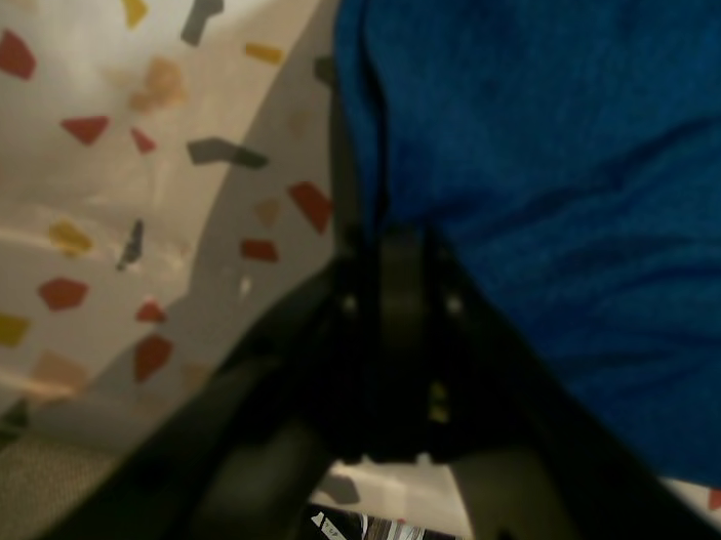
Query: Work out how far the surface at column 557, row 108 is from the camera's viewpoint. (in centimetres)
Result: Roughly 16.9 cm.
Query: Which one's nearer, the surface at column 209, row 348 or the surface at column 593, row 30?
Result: The surface at column 209, row 348 is closer to the camera.
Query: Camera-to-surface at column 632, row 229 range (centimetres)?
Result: Maybe 17.3 cm.
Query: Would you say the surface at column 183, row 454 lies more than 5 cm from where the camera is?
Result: Yep
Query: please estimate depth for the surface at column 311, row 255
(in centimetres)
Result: About 15.3 cm.
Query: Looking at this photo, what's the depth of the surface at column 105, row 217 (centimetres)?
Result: About 13.9 cm from the camera.
